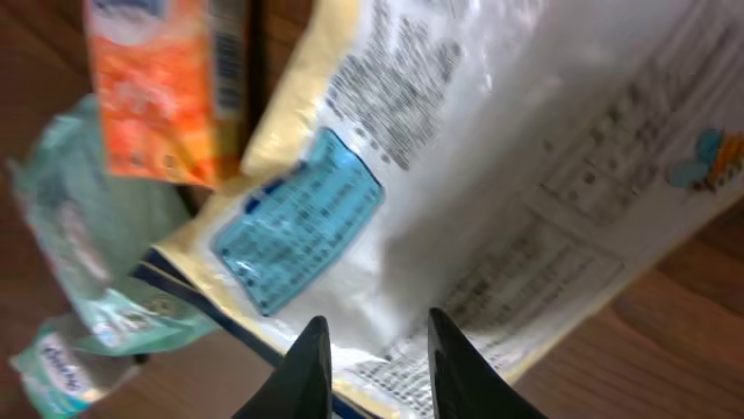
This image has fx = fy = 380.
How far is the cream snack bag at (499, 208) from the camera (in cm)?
11.3
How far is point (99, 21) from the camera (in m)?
0.13
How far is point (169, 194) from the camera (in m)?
0.17
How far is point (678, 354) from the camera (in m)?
0.12
